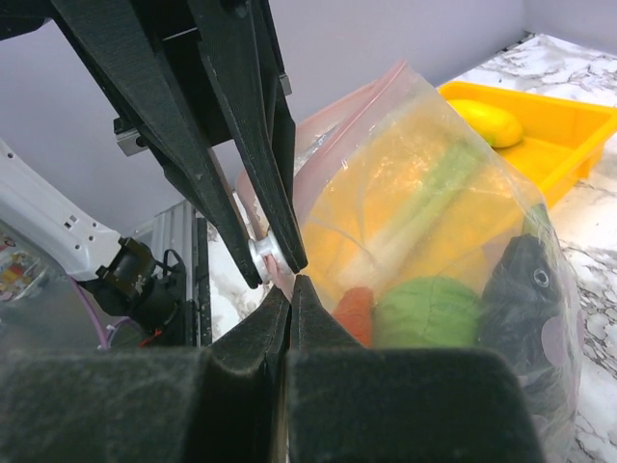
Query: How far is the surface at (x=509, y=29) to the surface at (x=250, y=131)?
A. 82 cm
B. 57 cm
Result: A
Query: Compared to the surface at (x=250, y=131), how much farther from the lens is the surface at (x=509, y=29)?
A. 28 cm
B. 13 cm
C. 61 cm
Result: C
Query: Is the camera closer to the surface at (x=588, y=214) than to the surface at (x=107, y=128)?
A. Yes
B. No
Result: A
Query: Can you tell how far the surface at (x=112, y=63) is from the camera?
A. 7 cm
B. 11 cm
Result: B
